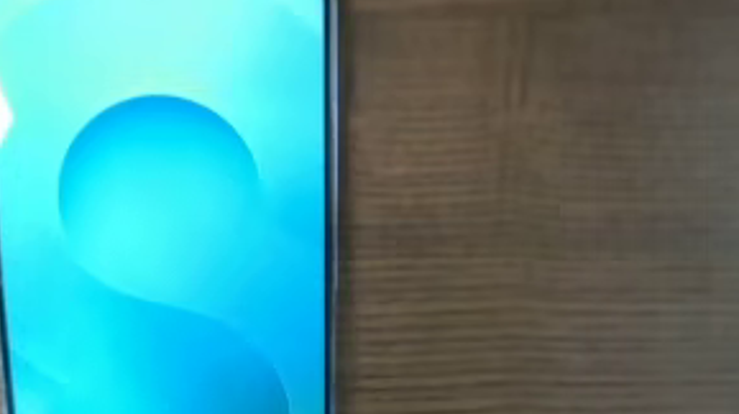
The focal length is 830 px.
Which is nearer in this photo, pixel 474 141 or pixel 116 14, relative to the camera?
pixel 116 14

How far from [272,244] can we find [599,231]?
7.1cm

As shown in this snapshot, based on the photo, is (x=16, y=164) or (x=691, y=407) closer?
(x=16, y=164)

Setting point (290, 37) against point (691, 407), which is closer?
point (290, 37)

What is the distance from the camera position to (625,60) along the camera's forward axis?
0.591ft

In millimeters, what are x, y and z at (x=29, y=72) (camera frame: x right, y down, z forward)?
(-65, -26, 152)

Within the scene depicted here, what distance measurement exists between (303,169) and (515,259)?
0.169 ft

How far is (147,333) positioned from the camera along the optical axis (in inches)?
6.50

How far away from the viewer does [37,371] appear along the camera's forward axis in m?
0.16

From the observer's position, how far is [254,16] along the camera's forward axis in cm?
15.7

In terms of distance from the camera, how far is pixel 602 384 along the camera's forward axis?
19.4cm

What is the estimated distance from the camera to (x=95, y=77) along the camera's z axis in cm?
15.4

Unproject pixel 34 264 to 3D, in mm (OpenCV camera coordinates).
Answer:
(-67, 11, 159)

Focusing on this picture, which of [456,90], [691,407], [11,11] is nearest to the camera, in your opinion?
[11,11]

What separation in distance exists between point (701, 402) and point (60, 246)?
0.15 meters

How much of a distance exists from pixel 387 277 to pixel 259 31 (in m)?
0.06

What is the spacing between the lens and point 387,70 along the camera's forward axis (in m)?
0.17

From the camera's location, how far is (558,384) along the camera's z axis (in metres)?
0.19

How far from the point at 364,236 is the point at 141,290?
0.05 m

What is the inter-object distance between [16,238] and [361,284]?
0.07 metres

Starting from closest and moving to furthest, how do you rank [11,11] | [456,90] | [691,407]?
[11,11]
[456,90]
[691,407]

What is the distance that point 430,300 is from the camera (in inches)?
7.21

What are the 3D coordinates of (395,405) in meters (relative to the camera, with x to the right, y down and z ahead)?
(0.005, 0.044, 0.186)
